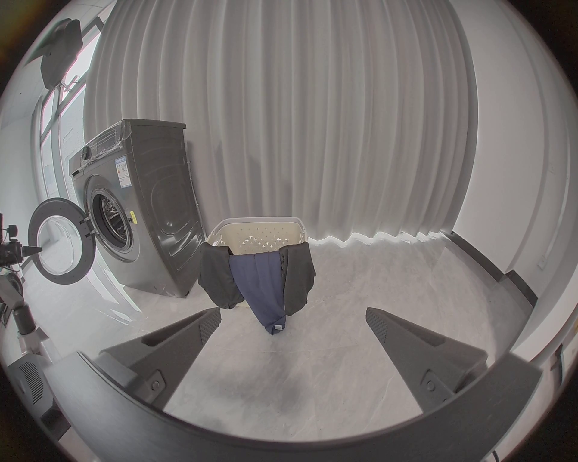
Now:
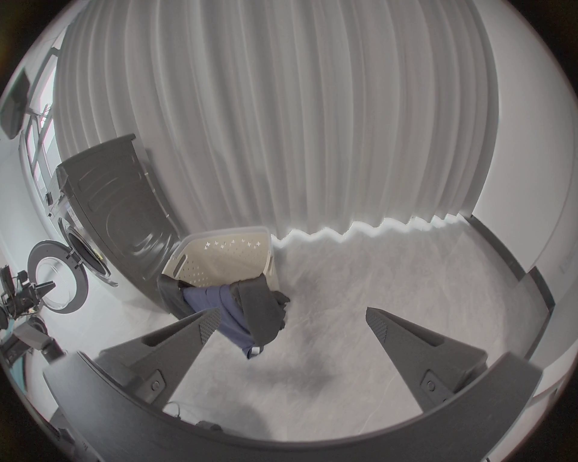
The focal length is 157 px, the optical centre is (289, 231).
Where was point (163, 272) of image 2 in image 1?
[207, 242]
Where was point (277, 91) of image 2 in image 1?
[308, 120]
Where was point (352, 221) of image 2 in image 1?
[352, 231]
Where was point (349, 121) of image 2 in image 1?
[358, 150]
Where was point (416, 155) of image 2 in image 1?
[405, 179]
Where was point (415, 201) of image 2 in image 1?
[404, 217]
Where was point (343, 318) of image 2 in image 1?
[351, 301]
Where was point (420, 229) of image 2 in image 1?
[407, 242]
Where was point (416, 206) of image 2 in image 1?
[404, 221]
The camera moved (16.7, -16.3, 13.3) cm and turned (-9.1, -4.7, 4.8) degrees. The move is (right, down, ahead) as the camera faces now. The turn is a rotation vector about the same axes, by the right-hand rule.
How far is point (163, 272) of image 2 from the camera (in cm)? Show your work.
Match in image 1: (207, 242)
Lens distortion: too large to triangulate
Depth ≈ 43.8 cm
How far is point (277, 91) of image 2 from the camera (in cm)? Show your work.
Match in image 1: (308, 120)
Lens distortion: too large to triangulate
Depth ≈ 54.2 cm
